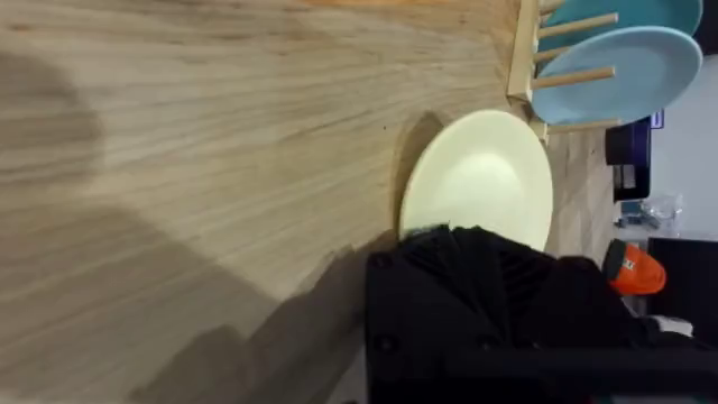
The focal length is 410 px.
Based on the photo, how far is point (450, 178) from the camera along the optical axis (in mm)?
203

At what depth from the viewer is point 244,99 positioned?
12.3cm

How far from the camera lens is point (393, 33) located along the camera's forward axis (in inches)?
7.49

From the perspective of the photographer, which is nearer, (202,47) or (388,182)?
(202,47)

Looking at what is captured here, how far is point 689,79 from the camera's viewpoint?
1.010 feet

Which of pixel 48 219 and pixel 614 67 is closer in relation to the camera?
pixel 48 219

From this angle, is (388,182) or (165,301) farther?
(388,182)

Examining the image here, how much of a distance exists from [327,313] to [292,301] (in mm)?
20

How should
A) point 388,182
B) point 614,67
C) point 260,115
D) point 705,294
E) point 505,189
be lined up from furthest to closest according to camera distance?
point 705,294 > point 614,67 > point 505,189 > point 388,182 > point 260,115

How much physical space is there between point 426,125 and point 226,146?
0.420 ft

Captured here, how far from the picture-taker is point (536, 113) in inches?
14.18

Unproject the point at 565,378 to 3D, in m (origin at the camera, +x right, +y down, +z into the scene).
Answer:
(0.048, 0.040, 0.094)

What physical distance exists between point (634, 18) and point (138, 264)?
38.5cm

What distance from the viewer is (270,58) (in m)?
0.131

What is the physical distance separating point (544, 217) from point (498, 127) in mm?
60

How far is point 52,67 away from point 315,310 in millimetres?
105

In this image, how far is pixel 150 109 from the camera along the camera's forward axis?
101mm

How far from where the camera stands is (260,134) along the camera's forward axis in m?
0.128

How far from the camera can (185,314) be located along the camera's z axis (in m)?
0.109

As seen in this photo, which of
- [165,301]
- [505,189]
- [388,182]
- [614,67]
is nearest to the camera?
[165,301]

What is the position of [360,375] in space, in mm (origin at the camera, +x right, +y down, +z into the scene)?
(2, 72, 174)

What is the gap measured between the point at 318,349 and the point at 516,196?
13.6 centimetres

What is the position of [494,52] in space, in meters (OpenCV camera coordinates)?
(0.103, -0.114, 0.303)
